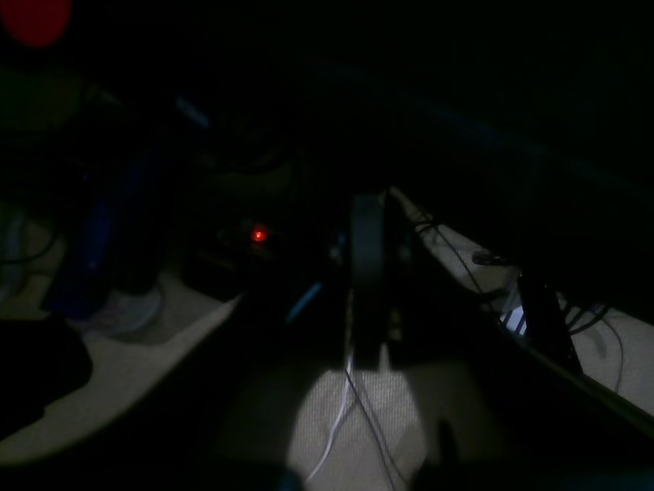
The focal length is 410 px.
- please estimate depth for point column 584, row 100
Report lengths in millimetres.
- It's about 110mm away.
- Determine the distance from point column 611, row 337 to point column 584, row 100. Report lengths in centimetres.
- I get 88.0cm.
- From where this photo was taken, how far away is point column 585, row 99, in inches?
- Its depth is about 4.3in.
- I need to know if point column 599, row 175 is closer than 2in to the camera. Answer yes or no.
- no
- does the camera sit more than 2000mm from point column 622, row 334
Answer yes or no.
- no
